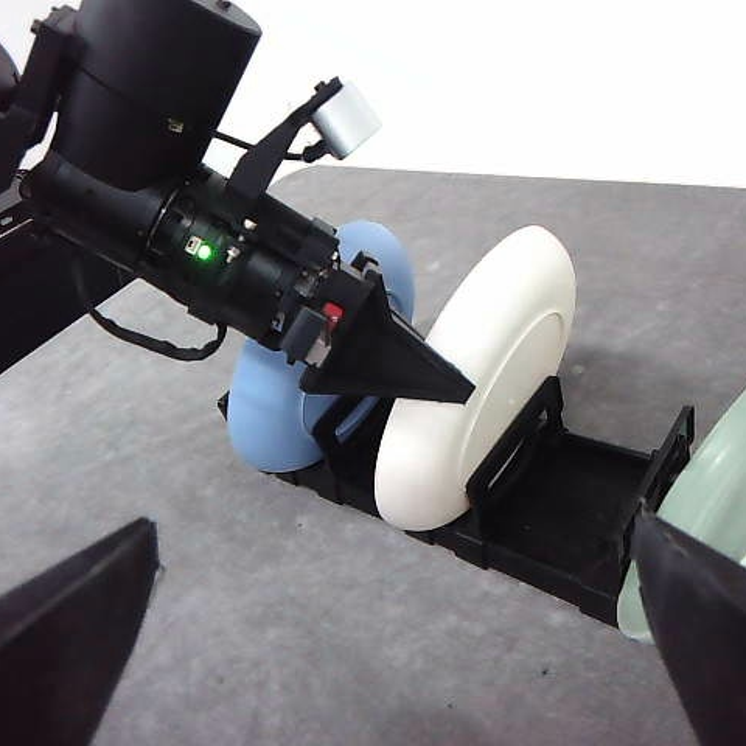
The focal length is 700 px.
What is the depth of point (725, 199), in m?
0.691
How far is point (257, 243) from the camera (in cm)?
32.4
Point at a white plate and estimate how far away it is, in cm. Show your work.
Location: (504, 325)
Edges: (384, 517), (560, 246)
Apparent size = √((560 − 384)² + (517 − 246)²) = 323 px
Actual size ≈ 18.2 cm
Distance = focal length × actual size ÷ apparent size = 700 × 18.2 ÷ 323 = 39.4 cm
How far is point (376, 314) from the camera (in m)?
0.333
